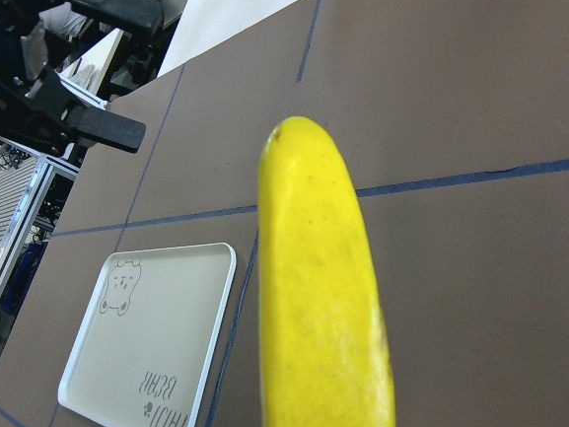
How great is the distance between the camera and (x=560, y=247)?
34.9 centimetres

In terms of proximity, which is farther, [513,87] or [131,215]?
[131,215]

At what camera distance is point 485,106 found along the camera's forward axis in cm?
44.6

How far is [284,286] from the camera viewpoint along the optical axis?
0.393 feet

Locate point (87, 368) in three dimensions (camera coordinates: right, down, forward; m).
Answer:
(-0.330, 0.259, 0.758)

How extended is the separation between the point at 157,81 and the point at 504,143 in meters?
0.901

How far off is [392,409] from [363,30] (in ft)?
1.979

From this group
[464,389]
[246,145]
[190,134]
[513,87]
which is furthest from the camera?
[190,134]

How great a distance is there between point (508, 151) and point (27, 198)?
1756 mm

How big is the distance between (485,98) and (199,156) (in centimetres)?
49.7

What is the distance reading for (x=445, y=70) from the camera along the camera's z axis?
500 mm

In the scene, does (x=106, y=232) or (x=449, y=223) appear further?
(x=106, y=232)

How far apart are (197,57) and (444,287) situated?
798mm

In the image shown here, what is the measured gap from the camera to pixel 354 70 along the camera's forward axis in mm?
607

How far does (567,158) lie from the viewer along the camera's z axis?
0.373 metres

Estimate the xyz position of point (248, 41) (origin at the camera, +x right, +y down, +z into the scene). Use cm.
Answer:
(-6.9, -32.4, 86.1)

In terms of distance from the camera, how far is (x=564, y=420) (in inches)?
11.97

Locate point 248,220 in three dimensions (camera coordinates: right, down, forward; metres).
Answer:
(-0.049, 0.010, 0.628)

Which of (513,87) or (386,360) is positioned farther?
(513,87)

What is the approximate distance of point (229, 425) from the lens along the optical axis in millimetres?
500

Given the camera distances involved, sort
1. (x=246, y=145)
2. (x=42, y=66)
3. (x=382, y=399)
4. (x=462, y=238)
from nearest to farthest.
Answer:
(x=382, y=399), (x=42, y=66), (x=462, y=238), (x=246, y=145)

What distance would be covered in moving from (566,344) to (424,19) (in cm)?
40.4

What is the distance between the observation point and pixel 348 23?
662 millimetres
